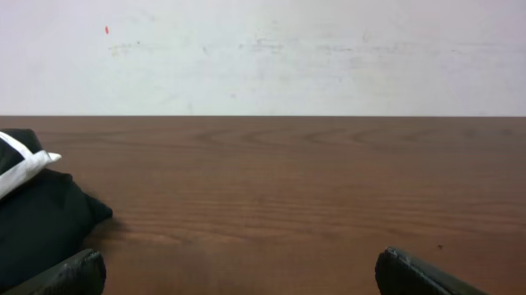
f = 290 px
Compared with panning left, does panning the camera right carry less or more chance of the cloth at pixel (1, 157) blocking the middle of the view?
Less
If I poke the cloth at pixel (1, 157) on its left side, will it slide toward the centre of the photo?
Yes
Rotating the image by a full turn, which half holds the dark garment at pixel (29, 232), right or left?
Left
